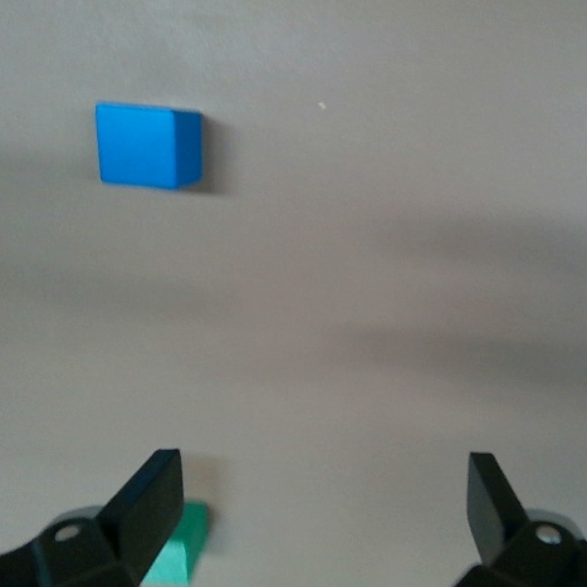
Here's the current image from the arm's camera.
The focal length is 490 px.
In 3D, how far are the fingertips from the blue block seen at [148, 146]? Reply in plain English. 23.2 cm in a straight line.
